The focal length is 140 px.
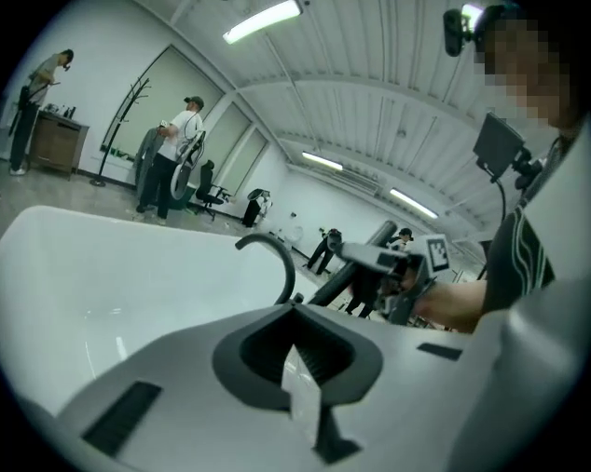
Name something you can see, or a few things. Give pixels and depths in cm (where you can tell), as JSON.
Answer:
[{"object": "spout", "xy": [288, 267], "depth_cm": 26.8}, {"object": "white tub", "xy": [109, 277]}]

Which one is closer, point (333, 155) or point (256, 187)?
point (333, 155)

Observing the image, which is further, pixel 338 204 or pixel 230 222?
pixel 338 204

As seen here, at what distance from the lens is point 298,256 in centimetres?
382.4

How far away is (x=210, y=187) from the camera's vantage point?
2.56 m

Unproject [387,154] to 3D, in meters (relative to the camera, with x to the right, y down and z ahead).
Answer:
(1.581, -1.409, 1.977)

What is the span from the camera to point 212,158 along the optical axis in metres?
2.53

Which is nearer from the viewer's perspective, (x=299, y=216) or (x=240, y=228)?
(x=240, y=228)

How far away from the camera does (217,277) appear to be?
870mm

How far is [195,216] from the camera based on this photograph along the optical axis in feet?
7.32

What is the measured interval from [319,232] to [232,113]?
3647 millimetres

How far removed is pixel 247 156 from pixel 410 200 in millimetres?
3809

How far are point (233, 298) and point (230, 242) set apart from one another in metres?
0.43

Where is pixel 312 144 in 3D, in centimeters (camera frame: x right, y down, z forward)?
(39.0, -204.0, 280.8)

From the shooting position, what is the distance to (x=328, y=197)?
396.5 centimetres

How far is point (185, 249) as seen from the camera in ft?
2.12

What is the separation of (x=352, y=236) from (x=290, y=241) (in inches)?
67.14

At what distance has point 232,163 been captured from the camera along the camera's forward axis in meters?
2.85
